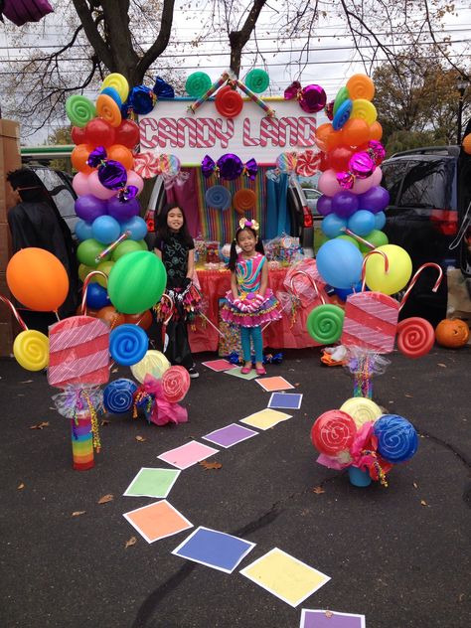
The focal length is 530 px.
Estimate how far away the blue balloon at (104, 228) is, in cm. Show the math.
Opposite edges: (91, 230), (121, 230)
Actual size ~ 29.6 cm
Size in the image = 121 - 91 = 30 px
Distance = focal length * actual size / size in the image = 530 * 29.6 / 30 = 522.9 cm
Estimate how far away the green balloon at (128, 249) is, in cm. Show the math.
Opposite edges: (112, 258), (146, 245)
Actual size ~ 37.9 cm
Size in the image = sqrt((146 - 112)**2 + (258 - 245)**2) = 36 px
Distance = focal length * actual size / size in the image = 530 * 37.9 / 36 = 558.0 cm
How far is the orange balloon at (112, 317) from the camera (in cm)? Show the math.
Opposite edges: (101, 308), (120, 325)
Actual size ~ 26.4 cm
Size in the image = sqrt((120 - 101)**2 + (325 - 308)**2) = 25 px
Distance = focal length * actual size / size in the image = 530 * 26.4 / 25 = 559.7 cm
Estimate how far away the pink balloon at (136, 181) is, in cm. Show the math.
Opposite edges: (127, 172), (143, 186)
Actual size ~ 21.9 cm
Size in the image = sqrt((143 - 127)**2 + (186 - 172)**2) = 21 px
Distance = focal length * actual size / size in the image = 530 * 21.9 / 21 = 552.7 cm
